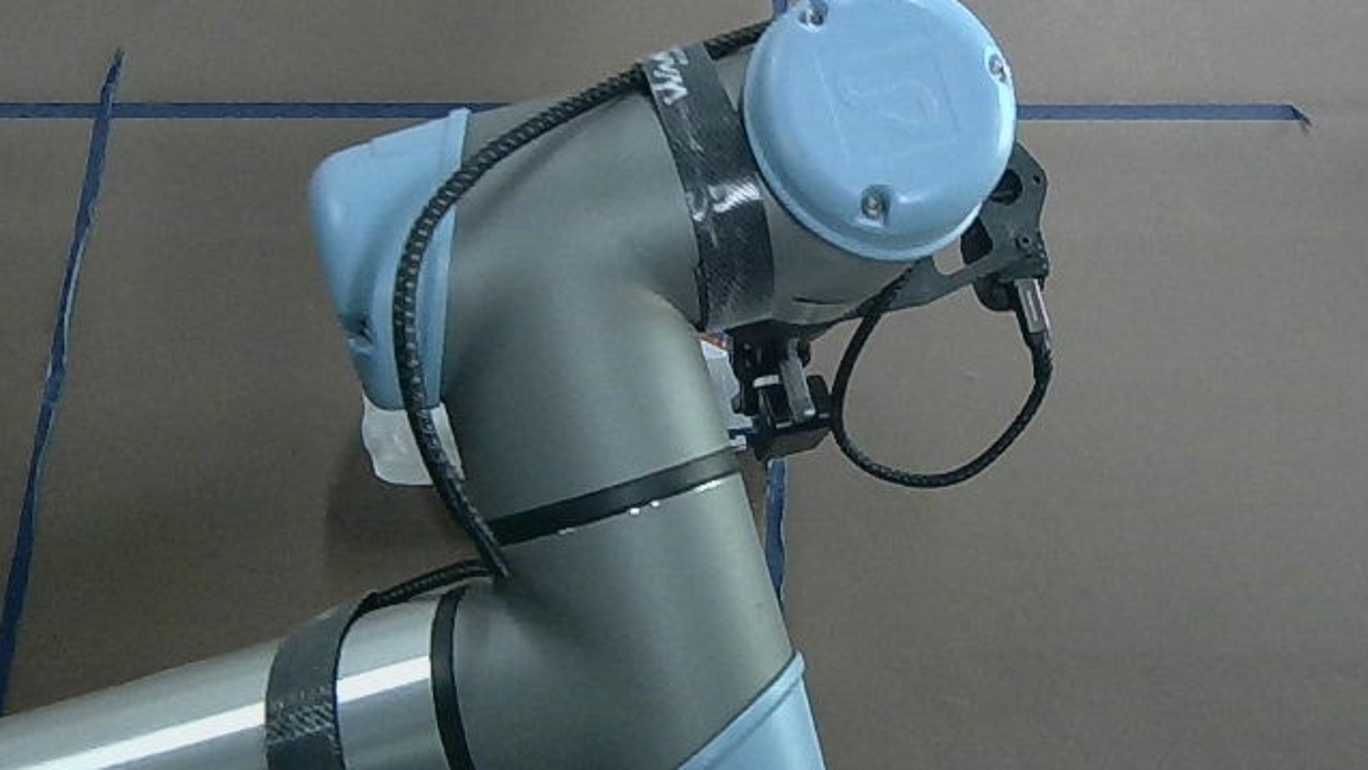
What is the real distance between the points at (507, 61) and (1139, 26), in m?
0.39
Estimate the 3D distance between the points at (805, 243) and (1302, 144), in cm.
55.9
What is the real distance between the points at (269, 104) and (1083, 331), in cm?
49.9
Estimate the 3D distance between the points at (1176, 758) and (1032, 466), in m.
0.17
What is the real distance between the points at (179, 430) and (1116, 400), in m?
0.52
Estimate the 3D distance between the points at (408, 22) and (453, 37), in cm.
3.0
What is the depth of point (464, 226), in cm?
39.4
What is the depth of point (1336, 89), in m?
0.90
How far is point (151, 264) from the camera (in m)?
0.86
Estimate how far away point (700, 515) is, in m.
0.40
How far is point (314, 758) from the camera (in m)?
0.40
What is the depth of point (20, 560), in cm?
79.6
